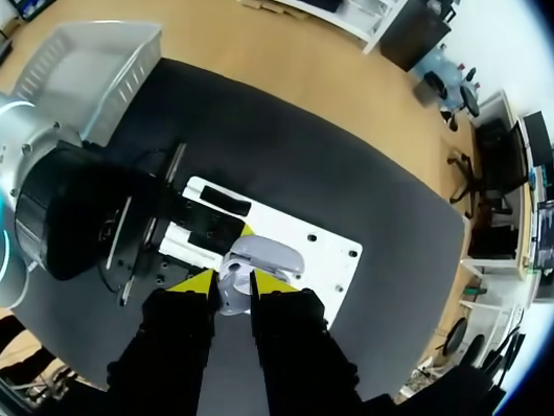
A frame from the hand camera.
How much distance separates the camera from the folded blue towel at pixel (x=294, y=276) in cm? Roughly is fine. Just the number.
folded blue towel not visible
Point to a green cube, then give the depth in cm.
no green cube in view
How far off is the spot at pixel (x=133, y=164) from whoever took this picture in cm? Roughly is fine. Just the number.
28
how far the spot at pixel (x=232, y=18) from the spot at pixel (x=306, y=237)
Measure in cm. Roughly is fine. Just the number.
168
